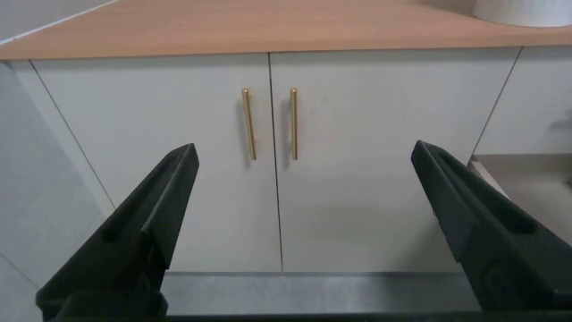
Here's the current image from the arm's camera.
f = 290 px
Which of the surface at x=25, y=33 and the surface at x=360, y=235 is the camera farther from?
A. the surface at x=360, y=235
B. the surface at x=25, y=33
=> A
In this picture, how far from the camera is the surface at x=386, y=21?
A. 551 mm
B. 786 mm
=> A
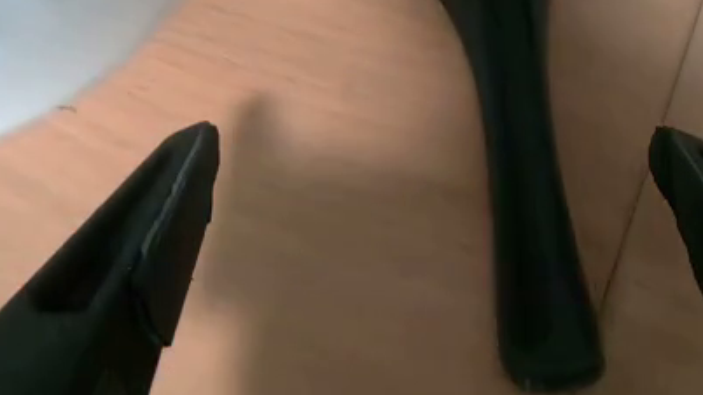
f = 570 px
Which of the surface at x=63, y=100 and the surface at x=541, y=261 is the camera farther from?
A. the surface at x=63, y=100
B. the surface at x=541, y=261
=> A
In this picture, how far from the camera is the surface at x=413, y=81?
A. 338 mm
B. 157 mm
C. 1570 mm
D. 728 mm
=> B
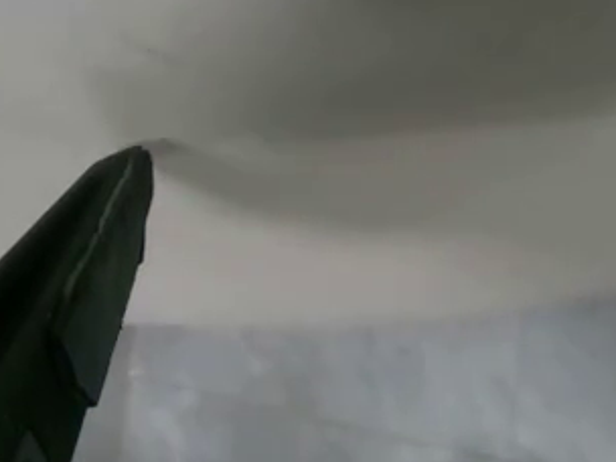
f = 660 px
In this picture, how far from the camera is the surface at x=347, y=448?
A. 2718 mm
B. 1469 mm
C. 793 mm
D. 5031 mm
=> C
